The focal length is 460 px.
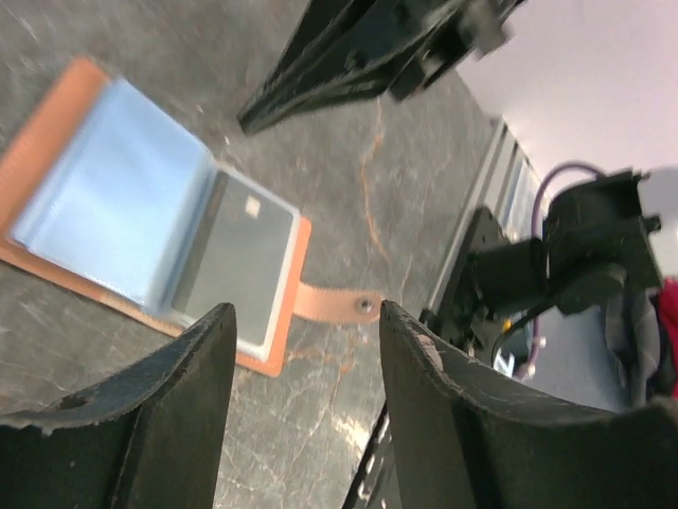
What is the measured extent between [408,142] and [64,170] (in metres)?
0.317

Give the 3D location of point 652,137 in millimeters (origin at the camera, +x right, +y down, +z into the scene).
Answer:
(388, -146, 589)

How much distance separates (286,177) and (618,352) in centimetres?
58.5

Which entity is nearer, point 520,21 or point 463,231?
point 463,231

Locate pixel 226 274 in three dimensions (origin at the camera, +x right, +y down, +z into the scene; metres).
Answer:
(-0.059, 0.010, 0.235)

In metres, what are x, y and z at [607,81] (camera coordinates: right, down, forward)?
(0.322, -0.209, 0.567)

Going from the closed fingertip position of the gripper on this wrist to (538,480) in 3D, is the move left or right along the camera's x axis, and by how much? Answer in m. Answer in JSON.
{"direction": "right", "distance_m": 0.034}

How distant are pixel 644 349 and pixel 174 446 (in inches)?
27.74

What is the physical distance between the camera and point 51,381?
0.174m

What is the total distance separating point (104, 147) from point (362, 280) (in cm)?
19.0

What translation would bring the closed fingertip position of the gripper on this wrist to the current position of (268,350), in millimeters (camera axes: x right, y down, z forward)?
(-27, 32, 91)

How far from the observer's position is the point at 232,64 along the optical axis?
29.9 cm

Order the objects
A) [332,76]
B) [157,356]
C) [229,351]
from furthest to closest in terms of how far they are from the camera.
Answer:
1. [332,76]
2. [229,351]
3. [157,356]

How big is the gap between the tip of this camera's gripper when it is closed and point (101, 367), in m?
0.103

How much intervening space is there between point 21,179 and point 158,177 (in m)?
0.057

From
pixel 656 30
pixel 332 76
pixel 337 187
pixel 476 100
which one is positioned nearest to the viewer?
pixel 332 76

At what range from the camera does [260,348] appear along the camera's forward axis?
0.769ft

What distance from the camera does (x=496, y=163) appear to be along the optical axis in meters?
0.580

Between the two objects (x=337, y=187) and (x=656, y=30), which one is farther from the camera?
(x=656, y=30)

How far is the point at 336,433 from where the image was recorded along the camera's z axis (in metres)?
0.271

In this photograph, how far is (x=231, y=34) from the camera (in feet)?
1.007

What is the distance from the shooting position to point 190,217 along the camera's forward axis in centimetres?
22.7

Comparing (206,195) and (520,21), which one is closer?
(206,195)

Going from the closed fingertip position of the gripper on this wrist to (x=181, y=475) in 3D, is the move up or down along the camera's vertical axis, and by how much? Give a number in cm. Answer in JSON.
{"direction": "down", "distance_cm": 2.3}

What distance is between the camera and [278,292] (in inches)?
10.07

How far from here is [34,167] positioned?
0.187m

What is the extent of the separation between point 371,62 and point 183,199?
110 millimetres
